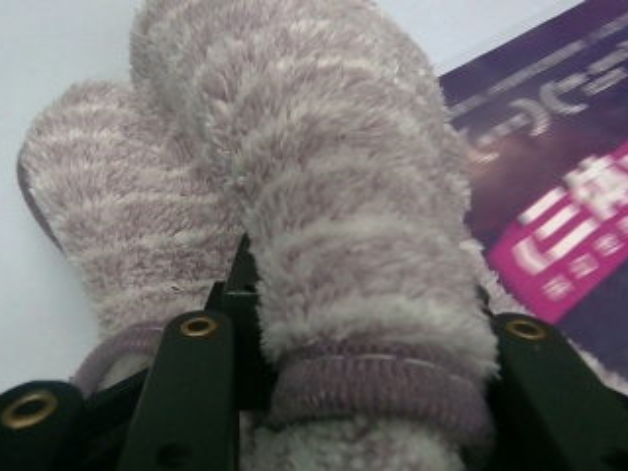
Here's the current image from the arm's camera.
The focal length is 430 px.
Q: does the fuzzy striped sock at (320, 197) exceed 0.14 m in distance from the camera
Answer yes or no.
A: No
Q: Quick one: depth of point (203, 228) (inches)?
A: Approx. 4.3 in
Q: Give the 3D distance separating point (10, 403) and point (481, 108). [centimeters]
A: Approx. 14.1 cm
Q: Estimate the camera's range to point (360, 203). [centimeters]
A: Approx. 6.8 cm
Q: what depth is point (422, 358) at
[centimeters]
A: Approx. 5.6 cm
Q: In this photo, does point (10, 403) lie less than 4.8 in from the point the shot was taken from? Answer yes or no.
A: Yes
